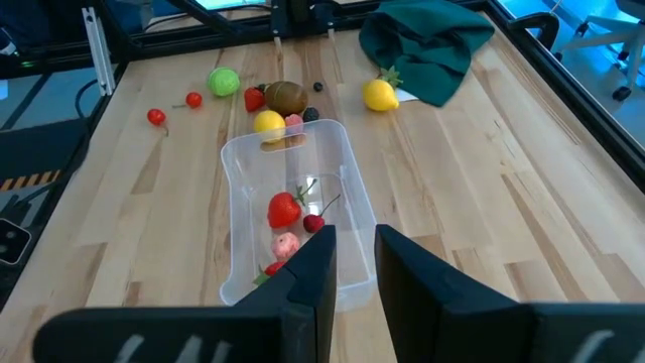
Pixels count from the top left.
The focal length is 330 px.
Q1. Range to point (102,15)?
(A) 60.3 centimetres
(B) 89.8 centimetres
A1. A

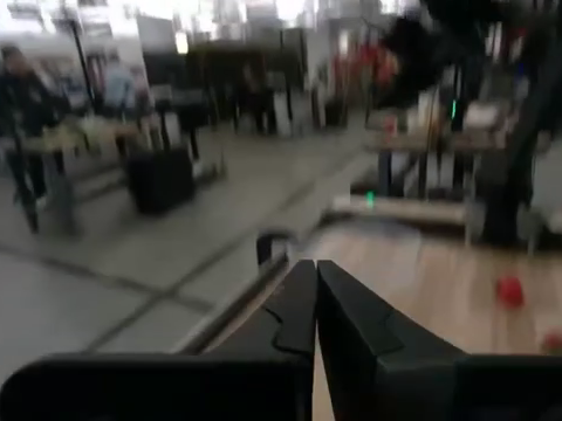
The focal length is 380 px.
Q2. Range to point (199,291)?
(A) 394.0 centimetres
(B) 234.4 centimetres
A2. B

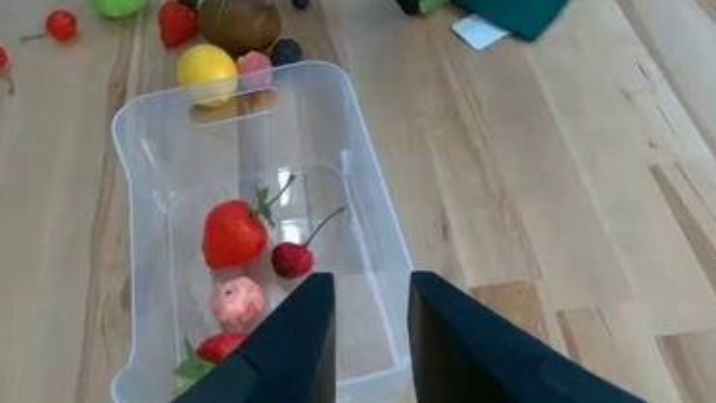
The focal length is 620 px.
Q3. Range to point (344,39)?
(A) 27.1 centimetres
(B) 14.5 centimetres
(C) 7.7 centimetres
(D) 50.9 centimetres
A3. D

